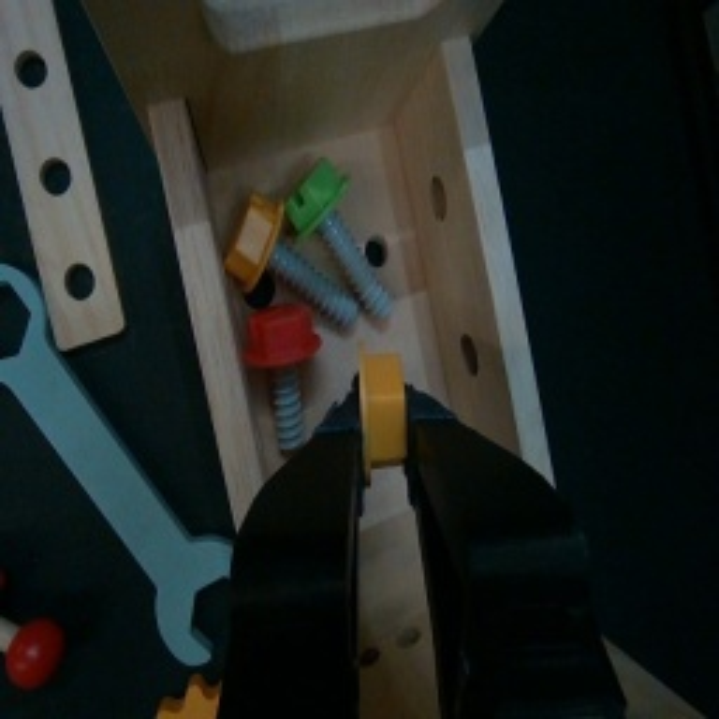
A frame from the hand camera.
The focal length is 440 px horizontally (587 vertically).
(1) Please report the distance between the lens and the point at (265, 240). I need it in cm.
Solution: ~17 centimetres
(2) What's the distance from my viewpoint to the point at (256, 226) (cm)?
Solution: ~17 centimetres
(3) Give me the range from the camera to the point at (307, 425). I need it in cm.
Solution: ~21 centimetres
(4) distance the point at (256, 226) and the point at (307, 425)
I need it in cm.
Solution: ~8 centimetres
